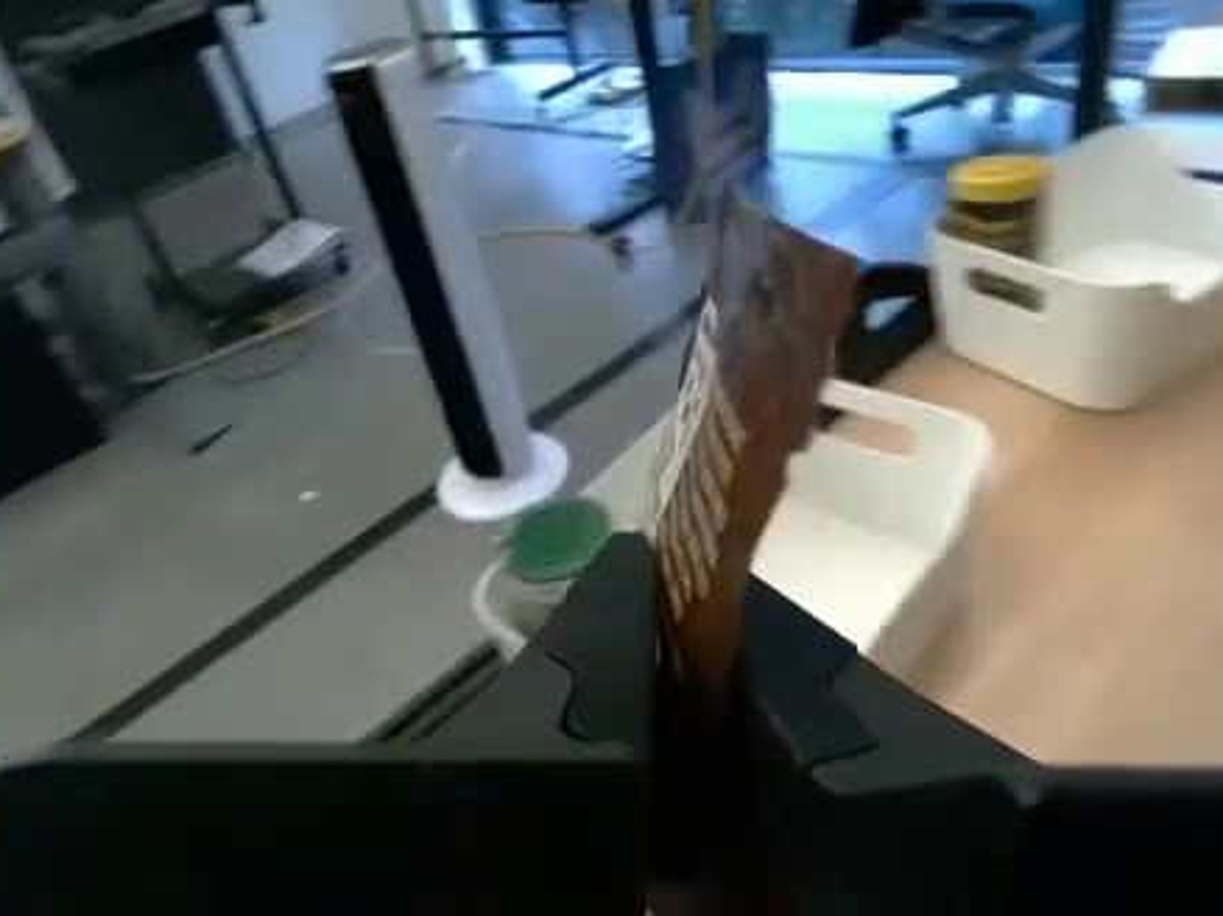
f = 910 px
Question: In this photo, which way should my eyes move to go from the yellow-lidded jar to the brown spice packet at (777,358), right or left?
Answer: Left.

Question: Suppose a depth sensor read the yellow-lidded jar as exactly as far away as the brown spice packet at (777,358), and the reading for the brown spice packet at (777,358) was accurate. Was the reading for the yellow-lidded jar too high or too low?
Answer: Too low.

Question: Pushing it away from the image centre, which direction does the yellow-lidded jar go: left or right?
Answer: Right.

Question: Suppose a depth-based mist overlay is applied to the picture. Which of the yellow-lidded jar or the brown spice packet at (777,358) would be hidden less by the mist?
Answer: The brown spice packet.

